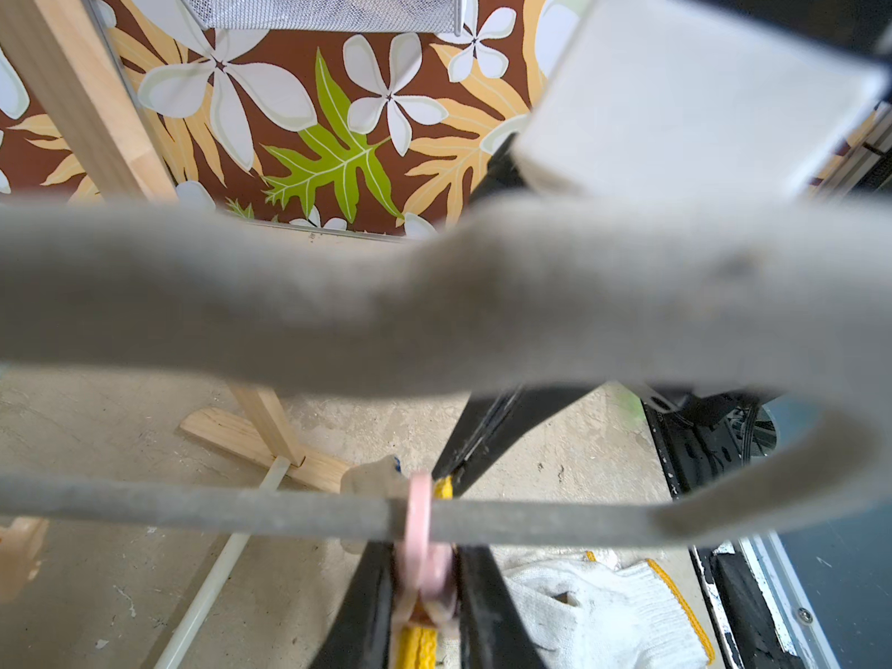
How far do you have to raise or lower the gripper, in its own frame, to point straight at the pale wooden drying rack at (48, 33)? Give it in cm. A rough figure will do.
up 11 cm
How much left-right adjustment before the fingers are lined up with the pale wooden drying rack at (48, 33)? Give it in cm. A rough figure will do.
left 10 cm
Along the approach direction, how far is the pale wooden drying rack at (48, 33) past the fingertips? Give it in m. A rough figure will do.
0.06 m
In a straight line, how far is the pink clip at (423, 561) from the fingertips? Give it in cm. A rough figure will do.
4 cm
